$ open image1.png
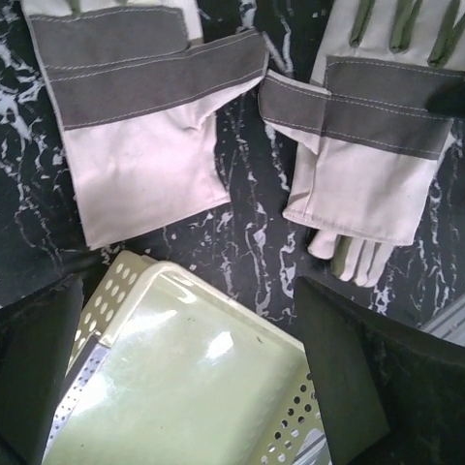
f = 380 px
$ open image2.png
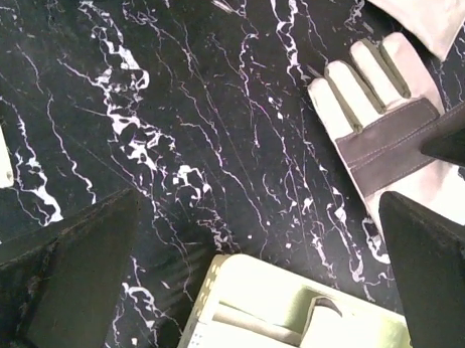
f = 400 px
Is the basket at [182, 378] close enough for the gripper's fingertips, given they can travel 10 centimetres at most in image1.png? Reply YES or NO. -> NO
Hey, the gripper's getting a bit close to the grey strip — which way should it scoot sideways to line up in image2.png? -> right
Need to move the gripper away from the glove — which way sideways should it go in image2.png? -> left
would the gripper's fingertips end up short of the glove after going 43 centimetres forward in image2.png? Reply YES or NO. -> NO
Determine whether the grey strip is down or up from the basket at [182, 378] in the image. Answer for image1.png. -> up
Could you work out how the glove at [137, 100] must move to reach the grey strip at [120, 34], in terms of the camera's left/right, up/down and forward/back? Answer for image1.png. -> left: 1.0 centimetres, then up: 4.4 centimetres, then back: 1.1 centimetres
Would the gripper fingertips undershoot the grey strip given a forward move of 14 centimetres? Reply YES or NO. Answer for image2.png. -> YES
